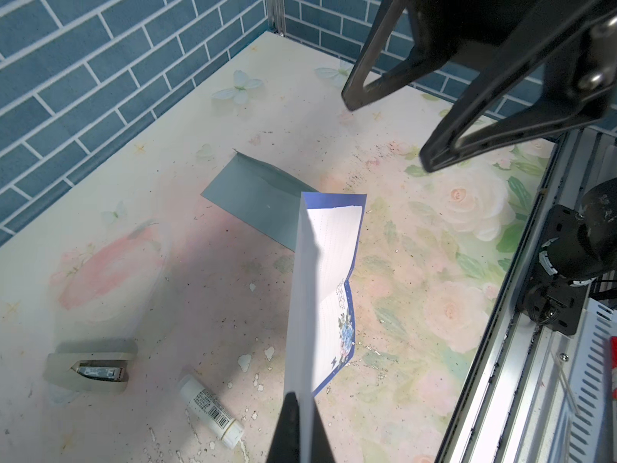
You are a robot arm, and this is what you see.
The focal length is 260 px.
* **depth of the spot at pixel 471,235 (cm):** 43.6
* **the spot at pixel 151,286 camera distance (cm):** 39.1
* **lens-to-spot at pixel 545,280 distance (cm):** 39.0
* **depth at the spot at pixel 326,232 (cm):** 18.3
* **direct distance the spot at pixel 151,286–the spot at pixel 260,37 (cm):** 65.2
